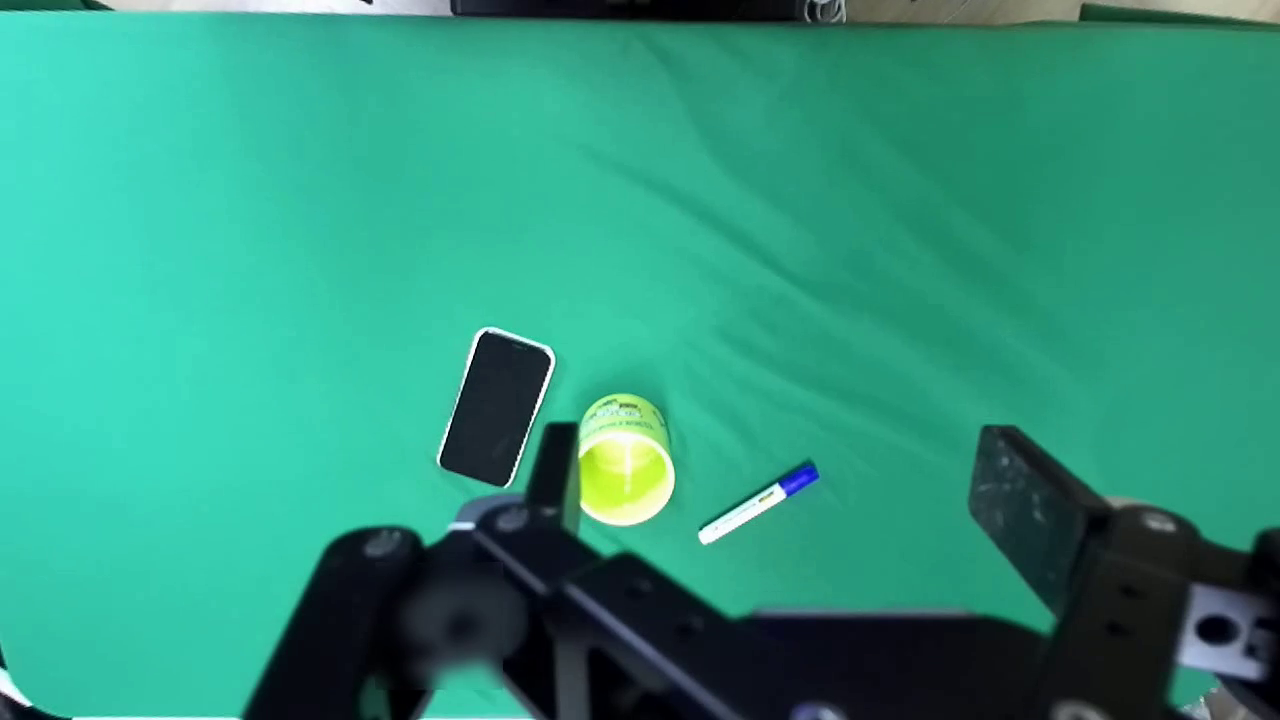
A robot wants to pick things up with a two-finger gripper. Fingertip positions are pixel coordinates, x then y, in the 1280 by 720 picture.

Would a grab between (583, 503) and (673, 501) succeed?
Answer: Yes

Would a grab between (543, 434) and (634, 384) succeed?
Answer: No

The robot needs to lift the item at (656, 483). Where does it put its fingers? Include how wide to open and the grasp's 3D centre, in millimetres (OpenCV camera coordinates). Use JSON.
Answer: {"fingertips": [[589, 499], [677, 451]], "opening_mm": 90, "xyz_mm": [-10, 98, 643]}

